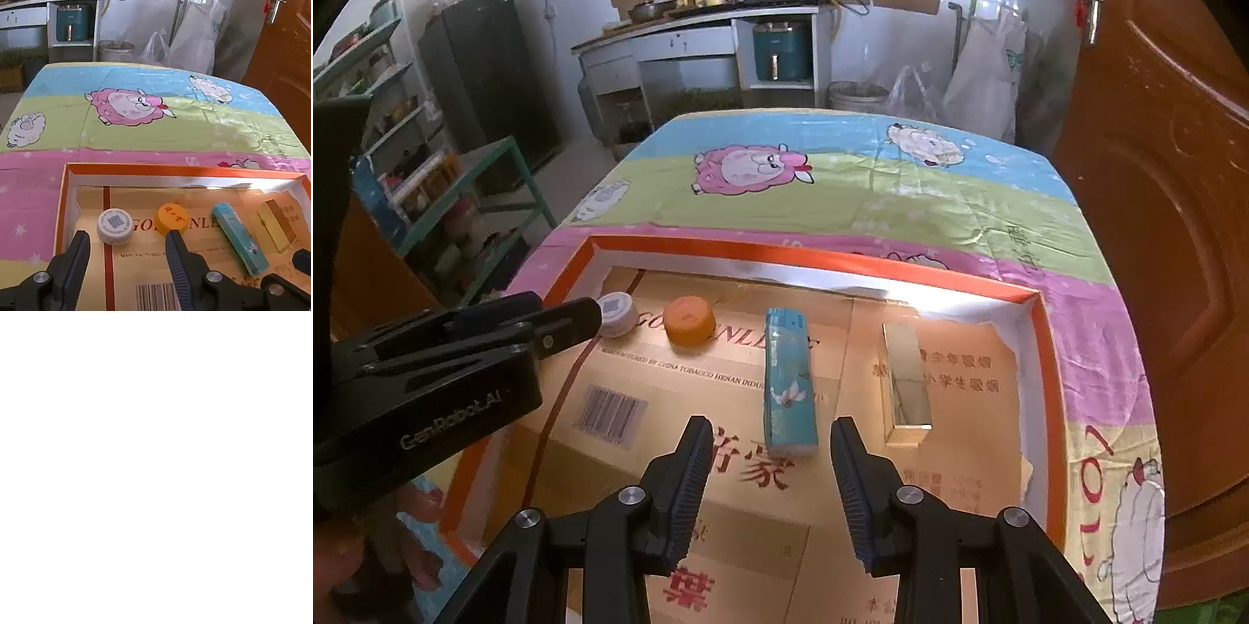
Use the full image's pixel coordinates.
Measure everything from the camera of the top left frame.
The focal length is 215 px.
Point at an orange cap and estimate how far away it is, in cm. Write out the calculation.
Position in the image: (170, 218)
Edge pixels: (155, 221), (189, 215)
Apparent span = √((189 − 155)² + (221 − 215)²) = 35 px
Physical span ≈ 3.1 cm
Distance = focal length × physical span ÷ apparent span = 215 × 3.1 ÷ 35 = 19.0 cm
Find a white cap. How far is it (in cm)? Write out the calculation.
Position in the image: (115, 226)
Edge pixels: (96, 227), (133, 227)
Apparent span = 133 − 96 = 37 px
Physical span ≈ 2.9 cm
Distance = focal length × physical span ÷ apparent span = 215 × 2.9 ÷ 37 = 16.9 cm
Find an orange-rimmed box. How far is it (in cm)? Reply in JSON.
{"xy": [62, 216], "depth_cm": 15.7}
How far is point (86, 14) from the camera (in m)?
1.114
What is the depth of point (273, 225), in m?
0.187
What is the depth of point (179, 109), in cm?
31.6
